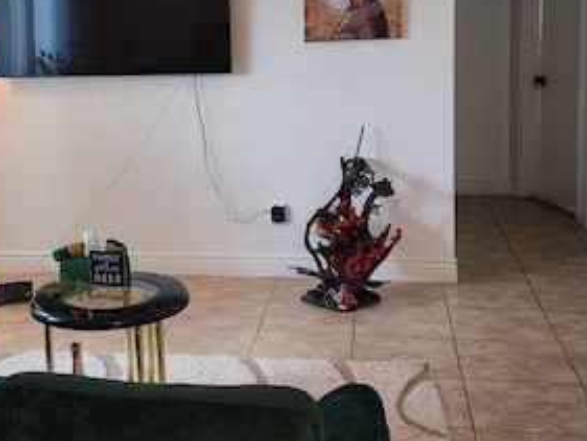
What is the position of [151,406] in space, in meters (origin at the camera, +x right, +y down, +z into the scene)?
(-0.25, 0.32, 1.41)

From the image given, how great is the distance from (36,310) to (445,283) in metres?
2.60

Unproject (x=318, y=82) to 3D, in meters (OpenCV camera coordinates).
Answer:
(0.14, -0.78, 4.50)

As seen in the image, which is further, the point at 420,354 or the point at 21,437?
the point at 420,354

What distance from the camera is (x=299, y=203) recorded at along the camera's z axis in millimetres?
4709

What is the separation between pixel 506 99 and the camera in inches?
260

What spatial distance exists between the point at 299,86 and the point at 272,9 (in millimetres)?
465

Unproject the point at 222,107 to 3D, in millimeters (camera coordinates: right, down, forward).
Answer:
(-415, -657, 4581)

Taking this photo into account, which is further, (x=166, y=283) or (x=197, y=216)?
(x=197, y=216)

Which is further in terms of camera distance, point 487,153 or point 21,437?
point 487,153

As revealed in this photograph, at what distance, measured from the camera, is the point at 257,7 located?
442 centimetres

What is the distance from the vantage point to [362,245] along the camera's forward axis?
4361mm

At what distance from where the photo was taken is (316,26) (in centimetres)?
440

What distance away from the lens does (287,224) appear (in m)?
4.74

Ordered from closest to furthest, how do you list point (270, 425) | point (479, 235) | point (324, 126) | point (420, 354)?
point (270, 425)
point (420, 354)
point (324, 126)
point (479, 235)

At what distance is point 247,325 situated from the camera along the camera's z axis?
4.10 meters

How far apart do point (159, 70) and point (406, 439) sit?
247 cm

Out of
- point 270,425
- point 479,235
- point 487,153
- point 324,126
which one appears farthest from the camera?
point 487,153

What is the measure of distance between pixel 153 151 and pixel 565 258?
101 inches

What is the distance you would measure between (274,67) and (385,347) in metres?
1.67

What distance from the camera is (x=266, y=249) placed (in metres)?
4.80

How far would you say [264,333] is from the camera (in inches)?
157

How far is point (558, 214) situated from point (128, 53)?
3.44 metres
